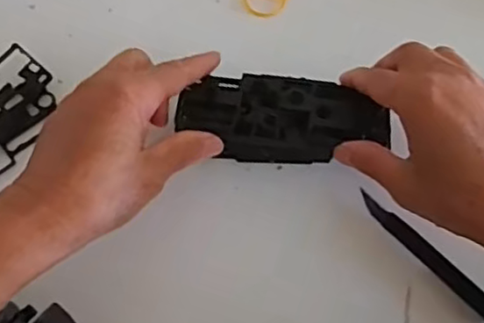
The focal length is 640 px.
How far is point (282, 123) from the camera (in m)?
0.37
